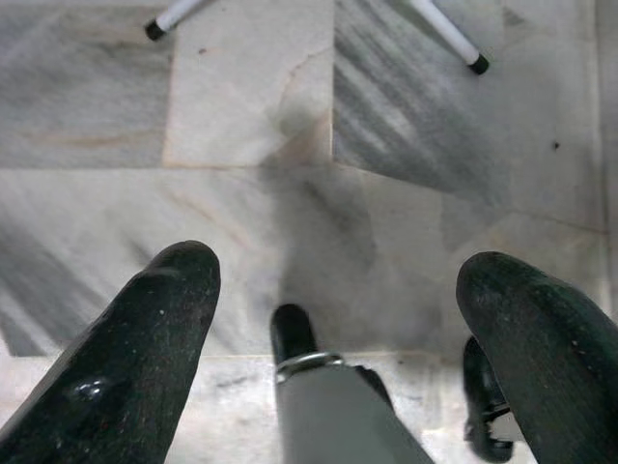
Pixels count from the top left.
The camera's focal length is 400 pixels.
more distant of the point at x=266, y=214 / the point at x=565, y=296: The point at x=266, y=214.
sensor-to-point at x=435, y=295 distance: 25.6 inches.
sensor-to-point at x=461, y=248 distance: 25.8 inches.
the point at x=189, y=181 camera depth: 25.5 inches.
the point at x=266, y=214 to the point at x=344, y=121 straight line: 8.2 inches.
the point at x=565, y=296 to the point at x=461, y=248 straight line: 24.4 inches.
